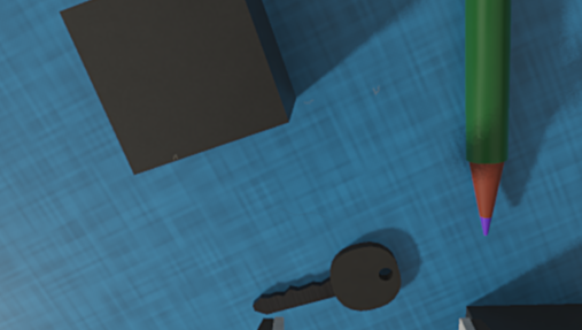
Of the surface at (387, 252) and the cube at pixel (184, 60), which is a longer way from the camera?
Answer: surface at (387, 252)
Estimate the camera's range to the key at pixel (344, 282). (Unit: m) Digits only.
Answer: 0.149
How far does the camera sit from the surface at (374, 61)? (Unit: m) Digits only.
Answer: 0.137
Which of the surface at (479, 248) or the pen at pixel (487, 48) is the shorter distance from the camera?
Answer: pen at pixel (487, 48)
